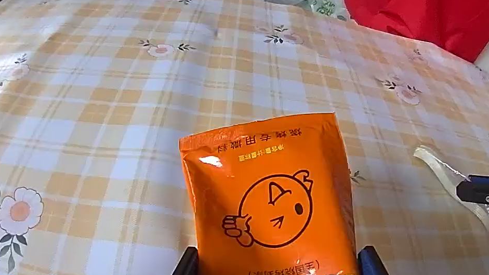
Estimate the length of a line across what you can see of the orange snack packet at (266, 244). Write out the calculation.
Real size ≈ 5.8 cm
Edge pixels: (198, 253), (354, 233)
Apparent size = √((354 - 198)² + (253 - 233)²) = 157 px
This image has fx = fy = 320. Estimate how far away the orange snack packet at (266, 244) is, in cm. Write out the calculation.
Distance = focal length × real size / apparent size = 320 × 5.8 / 157 = 11.8 cm
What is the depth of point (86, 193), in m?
0.19
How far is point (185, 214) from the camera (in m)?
0.20
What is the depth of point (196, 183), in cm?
13.3
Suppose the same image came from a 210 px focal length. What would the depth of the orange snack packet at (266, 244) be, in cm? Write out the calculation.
Distance = focal length × real size / apparent size = 210 × 5.8 / 157 = 7.8 cm
